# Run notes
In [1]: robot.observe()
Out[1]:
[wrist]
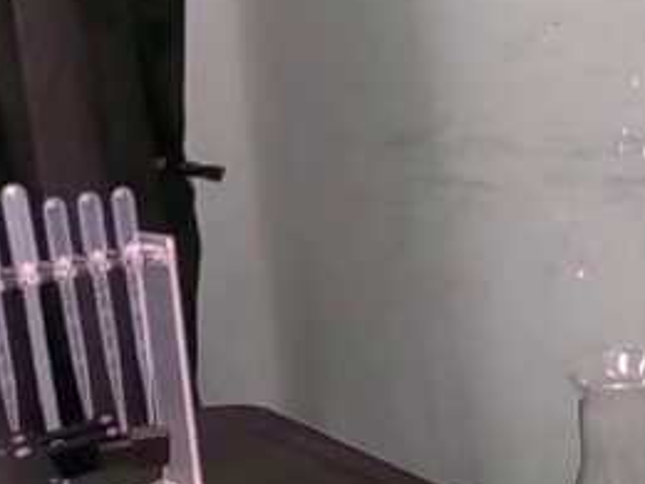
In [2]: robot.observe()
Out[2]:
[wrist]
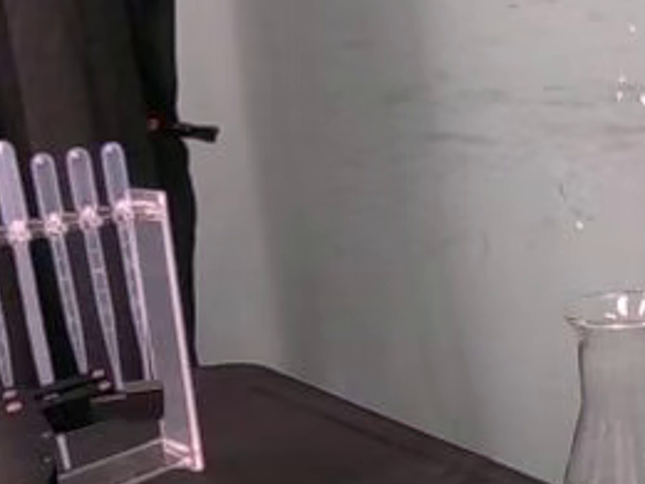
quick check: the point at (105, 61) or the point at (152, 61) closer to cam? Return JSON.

{"answer": "point at (105, 61)"}

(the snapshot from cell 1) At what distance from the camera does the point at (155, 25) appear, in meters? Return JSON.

{"answer_m": 1.20}

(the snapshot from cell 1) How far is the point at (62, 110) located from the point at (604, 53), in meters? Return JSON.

{"answer_m": 0.52}

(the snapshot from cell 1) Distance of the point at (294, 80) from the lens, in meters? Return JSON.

{"answer_m": 1.25}

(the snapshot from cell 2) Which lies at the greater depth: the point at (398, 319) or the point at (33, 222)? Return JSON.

{"answer": "point at (398, 319)"}

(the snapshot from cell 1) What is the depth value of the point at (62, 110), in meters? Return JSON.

{"answer_m": 0.97}

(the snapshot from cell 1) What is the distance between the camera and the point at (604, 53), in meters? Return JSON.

{"answer_m": 0.82}

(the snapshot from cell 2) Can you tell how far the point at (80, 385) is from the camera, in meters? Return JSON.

{"answer_m": 0.45}

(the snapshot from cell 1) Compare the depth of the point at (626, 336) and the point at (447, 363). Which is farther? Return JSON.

{"answer": "point at (447, 363)"}

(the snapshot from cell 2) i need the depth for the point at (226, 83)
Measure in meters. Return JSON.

{"answer_m": 1.40}

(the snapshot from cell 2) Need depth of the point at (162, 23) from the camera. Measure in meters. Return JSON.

{"answer_m": 1.22}

